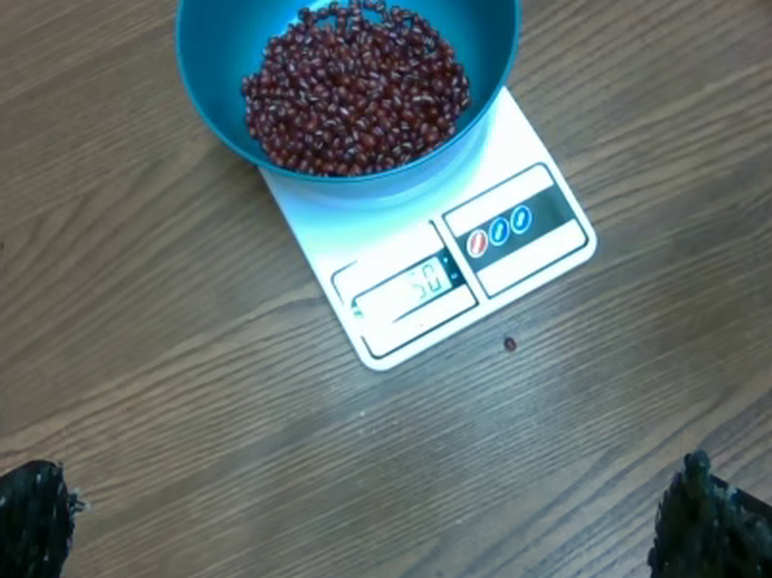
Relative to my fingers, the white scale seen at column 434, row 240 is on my right.
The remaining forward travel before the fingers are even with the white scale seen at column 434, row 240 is 26.1cm.
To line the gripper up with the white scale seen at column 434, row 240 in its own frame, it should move 3.4cm right and 6.6cm down.
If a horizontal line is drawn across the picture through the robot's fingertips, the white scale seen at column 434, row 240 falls above it.
